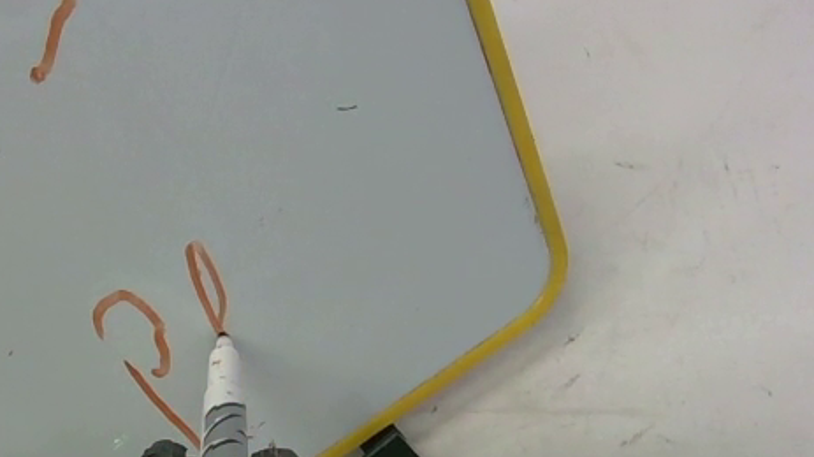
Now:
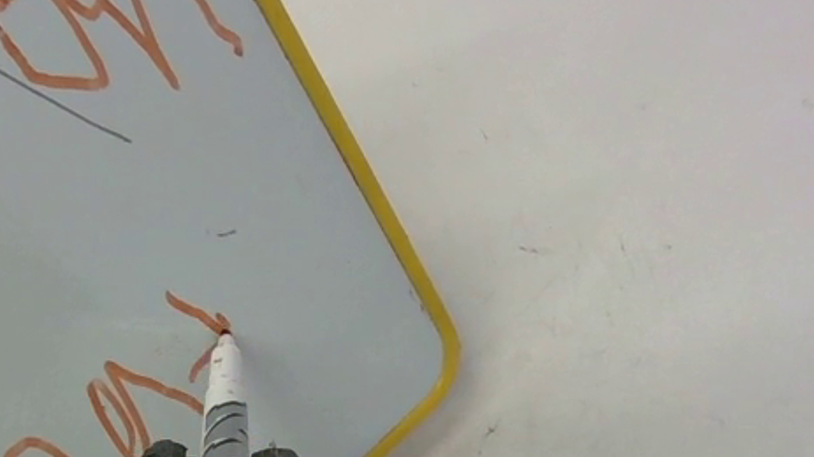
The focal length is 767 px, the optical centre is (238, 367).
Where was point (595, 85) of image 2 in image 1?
[709, 3]
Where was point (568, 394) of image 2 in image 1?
[656, 308]
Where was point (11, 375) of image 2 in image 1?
[112, 216]
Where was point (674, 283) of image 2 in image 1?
[778, 205]
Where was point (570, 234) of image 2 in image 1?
[670, 152]
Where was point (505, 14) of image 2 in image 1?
out of view
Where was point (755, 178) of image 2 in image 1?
out of view
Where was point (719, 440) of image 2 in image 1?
out of view
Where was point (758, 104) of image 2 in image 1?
out of view
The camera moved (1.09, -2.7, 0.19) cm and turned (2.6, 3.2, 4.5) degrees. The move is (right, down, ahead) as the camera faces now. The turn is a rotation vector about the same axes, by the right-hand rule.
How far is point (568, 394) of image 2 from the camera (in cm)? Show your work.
Match in image 1: (656, 308)
Lens distortion: small
Corrected for the turn = (656, 308) rotated by (-2.6, -3.2, -4.5) degrees = (596, 314)
Disparity in y = 314 - 394 = -80 px
Pixels from centre = 314 - 367 = -53 px
Depth = (focal length * move down - pixels from centre * move ahead) / disparity = (767 * (-2.7) - (-53) * 0.19) / (-80) = (-2070.9 - (-10.07)) / (-80) = -2060.83 / (-80) = 25.8 cm
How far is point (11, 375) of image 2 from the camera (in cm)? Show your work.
Match in image 1: (112, 216)
Lens distortion: small
Corrected for the turn = (112, 216) rotated by (-2.6, -3.2, -4.5) degrees = (59, 262)
Disparity in y = 262 - 375 = -113 px
Pixels from centre = 262 - 367 = -105 px
Depth = (focal length * move down - pixels from centre * move ahead) / disparity = (767 * (-2.7) - (-105) * 0.19) / (-113) = (-2070.9 - (-19.95)) / (-113) = -2050.95 / (-113) = 18.1 cm
